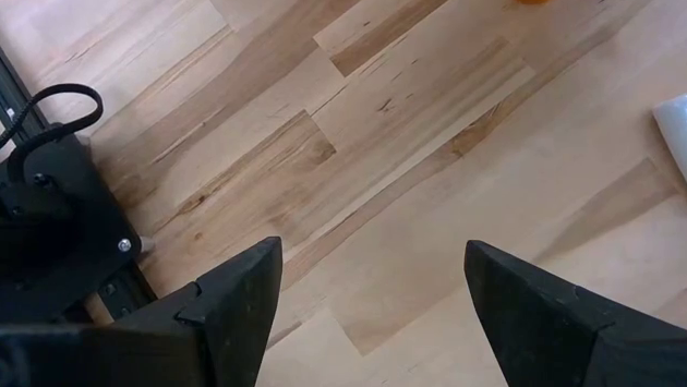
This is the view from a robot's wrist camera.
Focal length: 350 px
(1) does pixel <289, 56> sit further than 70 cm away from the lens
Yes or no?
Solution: no
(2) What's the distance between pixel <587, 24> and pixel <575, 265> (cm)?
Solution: 17.8 cm
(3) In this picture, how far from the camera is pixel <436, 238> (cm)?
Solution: 25.6 cm
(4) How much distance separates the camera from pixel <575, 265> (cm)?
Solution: 24.4 cm
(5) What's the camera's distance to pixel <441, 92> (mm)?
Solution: 267 mm
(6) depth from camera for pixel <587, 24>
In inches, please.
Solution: 10.2 in
